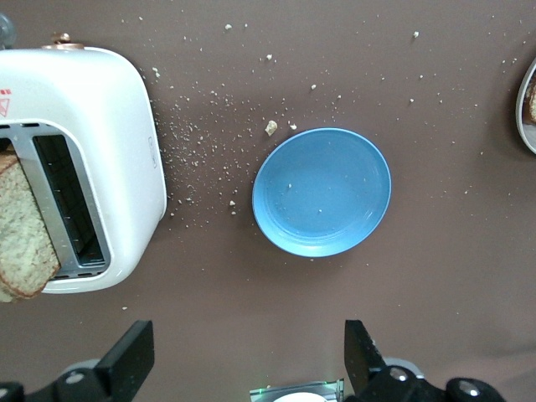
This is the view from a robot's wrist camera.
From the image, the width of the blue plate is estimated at 19 centimeters.
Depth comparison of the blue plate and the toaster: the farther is the blue plate.
